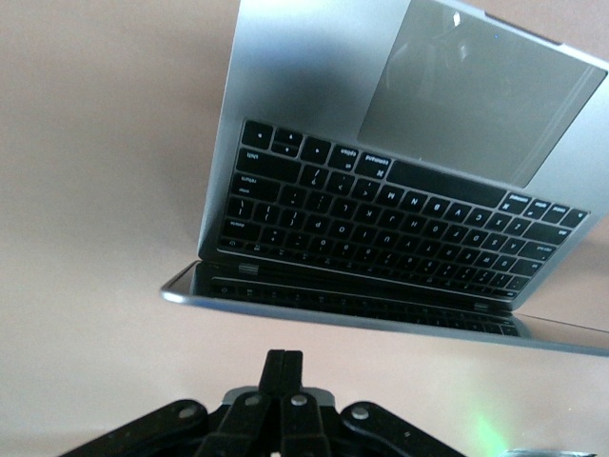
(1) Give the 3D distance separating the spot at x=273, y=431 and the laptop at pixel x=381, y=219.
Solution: 181 mm
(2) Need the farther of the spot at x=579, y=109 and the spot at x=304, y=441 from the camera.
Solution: The spot at x=579, y=109
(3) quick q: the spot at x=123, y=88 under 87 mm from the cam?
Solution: No
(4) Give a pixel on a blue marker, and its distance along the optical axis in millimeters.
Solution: Blue marker not visible
